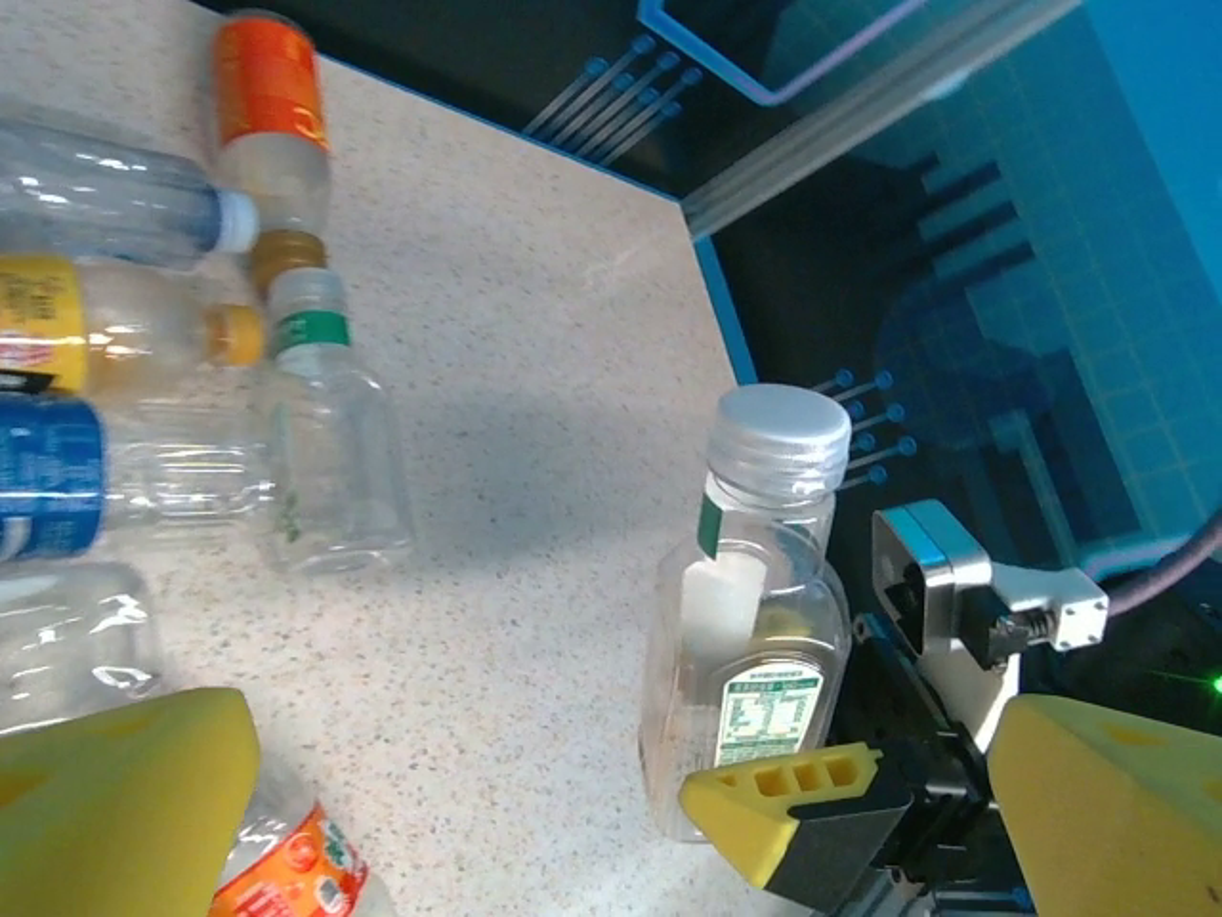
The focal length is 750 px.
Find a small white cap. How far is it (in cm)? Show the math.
Location: (239, 214)
Opposite edges: (235, 253), (239, 192)
Size in pixels = sqrt((239 - 235)^2 + (253 - 192)^2) = 61 px
Real size ≈ 3.1 cm
Depth = focal length * real size / size in pixels = 750 * 3.1 / 61 = 38.1 cm
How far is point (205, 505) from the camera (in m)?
0.31
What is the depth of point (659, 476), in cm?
64.8
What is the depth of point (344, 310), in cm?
40.5
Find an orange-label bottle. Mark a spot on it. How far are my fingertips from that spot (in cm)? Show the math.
Where the fingertips would meet: pixel (620, 730), depth ≈ 9.3 cm
Orange-label bottle: pixel (264, 65), depth ≈ 40.6 cm
Ahead = object depth - fingertip depth = 40.6 - 9.3 = 31.3 cm
Right of the fingertips ≈ -19.2 cm
Down from the fingertips ≈ -25.0 cm
Distance = sqrt(ahead^2 + right^2 + down^2) = sqrt(31.3^2 + (-19.2)^2 + (-25.0)^2) = 44.4 cm
